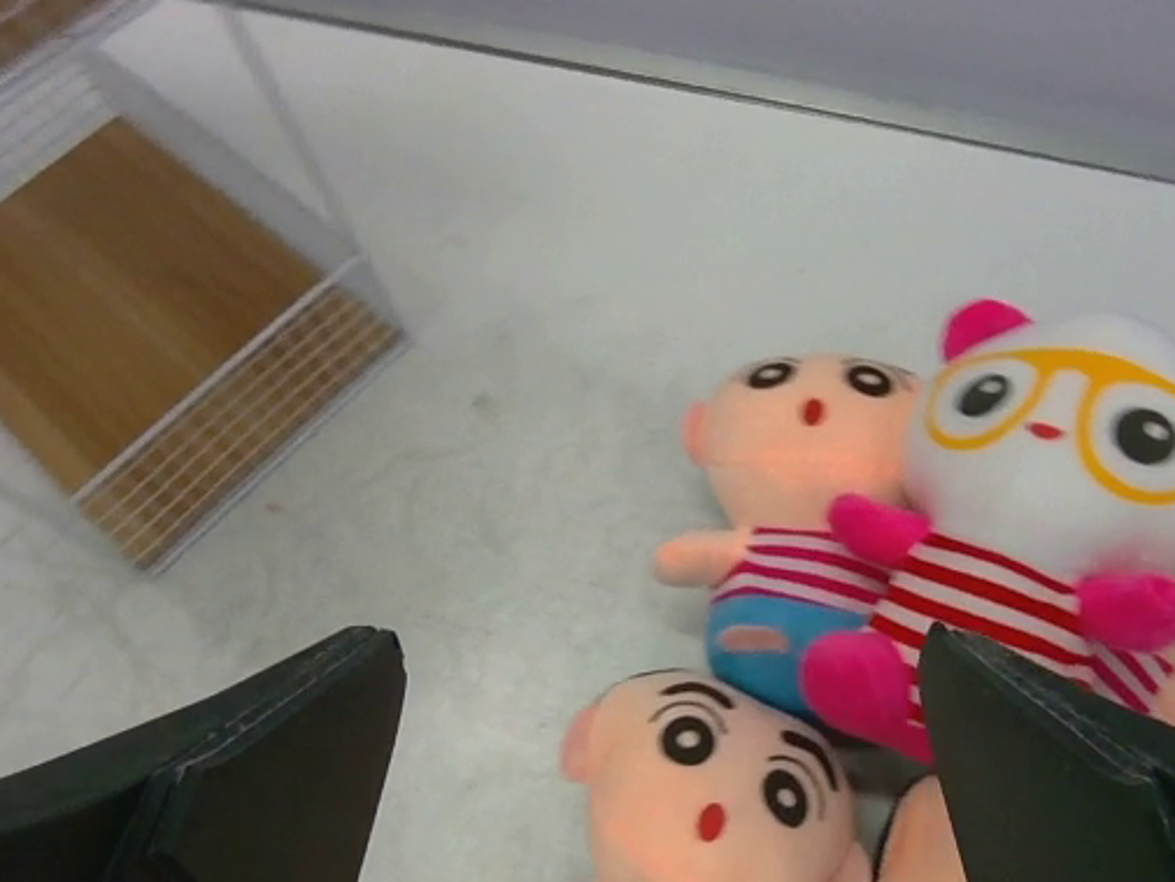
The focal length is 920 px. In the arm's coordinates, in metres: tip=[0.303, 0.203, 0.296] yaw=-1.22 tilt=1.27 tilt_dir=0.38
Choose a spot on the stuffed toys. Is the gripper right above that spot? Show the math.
Stuffed toys: pixel (713, 815)
Where the gripper would land: (708, 786)
Offset right in the picture ~ 0.002 m
Offset up in the picture ~ -0.010 m
Picture right, in the arm's axes = (cos(yaw), sin(yaw)) = (cos(-1.22), sin(-1.22)) = (0.344, -0.939)
Picture up, in the arm's axes = (-sin(yaw), cos(yaw)) = (0.939, 0.344)
Move = offset right * picture right + offset up * picture up = 0.002 * (0.344, -0.939) + (-0.010) * (0.939, 0.344) = (-0.009, -0.005) m
New position = tip + move = (0.303, 0.203) + (-0.009, -0.005) = (0.294, 0.198) m
Distance to move = sqrt((-0.009)**2 + (-0.005)**2) = 0.010 m
Lined up (within 0.02 m)? 0.010 < 0.02, so yes
